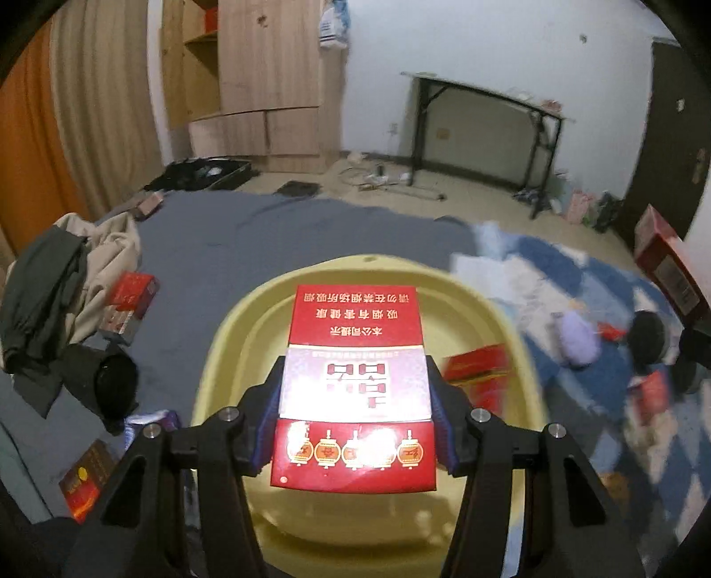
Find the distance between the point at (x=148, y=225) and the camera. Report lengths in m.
0.366 m or so.
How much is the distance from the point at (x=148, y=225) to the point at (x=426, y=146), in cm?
approx 198.2 cm
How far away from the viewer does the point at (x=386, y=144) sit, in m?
I'd say 1.888 m.
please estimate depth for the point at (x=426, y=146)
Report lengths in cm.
Approximately 182.5 cm.
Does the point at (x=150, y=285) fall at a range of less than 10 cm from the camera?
nope
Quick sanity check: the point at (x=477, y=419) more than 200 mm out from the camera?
nope
